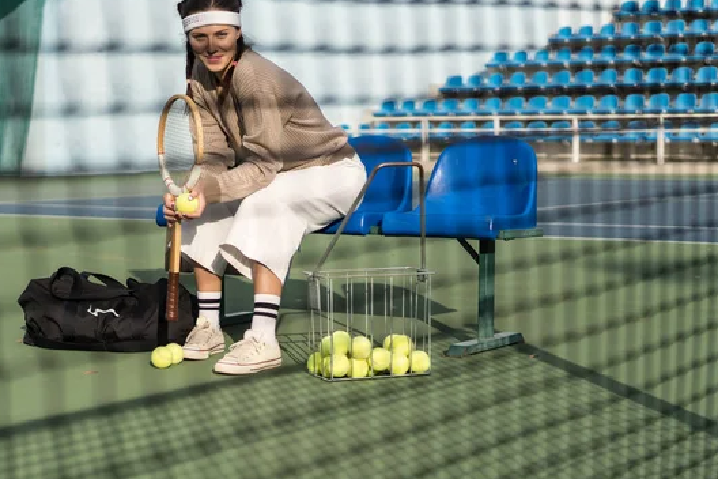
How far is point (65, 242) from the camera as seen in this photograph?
7.83m

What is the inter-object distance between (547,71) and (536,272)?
11292 millimetres

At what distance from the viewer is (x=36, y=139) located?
190cm

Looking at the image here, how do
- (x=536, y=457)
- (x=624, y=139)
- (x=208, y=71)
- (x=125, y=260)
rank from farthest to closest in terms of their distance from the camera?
(x=624, y=139)
(x=125, y=260)
(x=208, y=71)
(x=536, y=457)

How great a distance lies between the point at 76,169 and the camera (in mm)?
1872

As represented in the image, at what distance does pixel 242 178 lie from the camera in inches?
140

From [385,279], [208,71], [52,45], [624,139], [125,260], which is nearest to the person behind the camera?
[52,45]

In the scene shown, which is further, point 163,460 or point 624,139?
point 624,139

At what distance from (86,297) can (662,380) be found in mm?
2029

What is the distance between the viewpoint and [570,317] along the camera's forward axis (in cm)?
460

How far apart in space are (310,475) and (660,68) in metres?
15.3

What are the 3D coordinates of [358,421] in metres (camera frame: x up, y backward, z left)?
(-0.50, -3.03, 0.00)

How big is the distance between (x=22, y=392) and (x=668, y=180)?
10.9 meters

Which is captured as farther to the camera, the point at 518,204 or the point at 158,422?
the point at 518,204

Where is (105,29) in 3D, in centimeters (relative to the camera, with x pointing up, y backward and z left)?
(36, -185, 43)

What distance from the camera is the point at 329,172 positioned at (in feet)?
12.6

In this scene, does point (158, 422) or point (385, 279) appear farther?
point (385, 279)

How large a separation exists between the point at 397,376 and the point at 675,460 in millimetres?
1119

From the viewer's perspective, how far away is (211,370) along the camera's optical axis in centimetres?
368

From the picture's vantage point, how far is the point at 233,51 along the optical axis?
3.54m

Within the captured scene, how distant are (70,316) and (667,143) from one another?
14.0m

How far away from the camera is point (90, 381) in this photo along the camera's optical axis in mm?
3562

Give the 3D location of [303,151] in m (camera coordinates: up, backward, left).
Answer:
(0.30, -3.73, 0.19)
